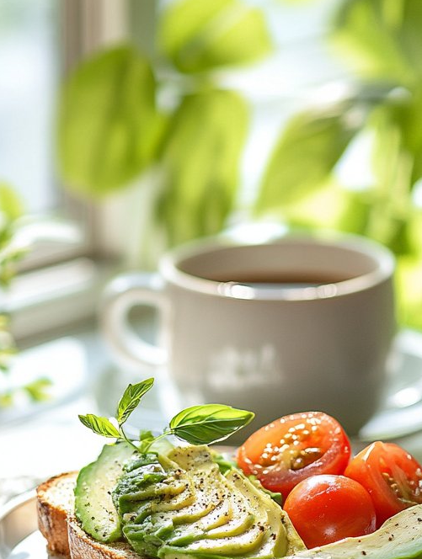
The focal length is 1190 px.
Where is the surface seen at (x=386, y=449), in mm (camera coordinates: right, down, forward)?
(82, 80, 551)

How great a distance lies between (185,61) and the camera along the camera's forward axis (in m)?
1.02

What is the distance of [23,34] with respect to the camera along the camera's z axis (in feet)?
3.54

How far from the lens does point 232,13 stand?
102 cm

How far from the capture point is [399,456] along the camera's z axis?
55 centimetres

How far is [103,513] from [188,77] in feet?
1.87

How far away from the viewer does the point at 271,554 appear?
0.48m

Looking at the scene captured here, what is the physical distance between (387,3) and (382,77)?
0.33ft

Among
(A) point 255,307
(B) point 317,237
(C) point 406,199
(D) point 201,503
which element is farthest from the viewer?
(C) point 406,199

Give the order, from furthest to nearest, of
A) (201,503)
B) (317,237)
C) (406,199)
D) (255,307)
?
(406,199) → (317,237) → (255,307) → (201,503)

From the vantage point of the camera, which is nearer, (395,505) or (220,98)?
(395,505)

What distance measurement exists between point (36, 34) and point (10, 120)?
3.2 inches

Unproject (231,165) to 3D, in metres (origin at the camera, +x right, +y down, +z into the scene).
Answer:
(0.02, -0.10, 1.01)

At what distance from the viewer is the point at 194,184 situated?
1003 millimetres

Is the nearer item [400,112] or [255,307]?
[255,307]

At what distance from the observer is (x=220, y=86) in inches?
41.8

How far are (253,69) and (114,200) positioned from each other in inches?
7.3

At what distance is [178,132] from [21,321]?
0.21 metres

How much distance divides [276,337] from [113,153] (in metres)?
0.36

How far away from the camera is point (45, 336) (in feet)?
3.35

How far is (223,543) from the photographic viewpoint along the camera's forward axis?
48cm

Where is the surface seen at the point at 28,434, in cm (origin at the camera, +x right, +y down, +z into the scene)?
(-12, 10, 79)

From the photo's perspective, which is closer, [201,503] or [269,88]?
[201,503]
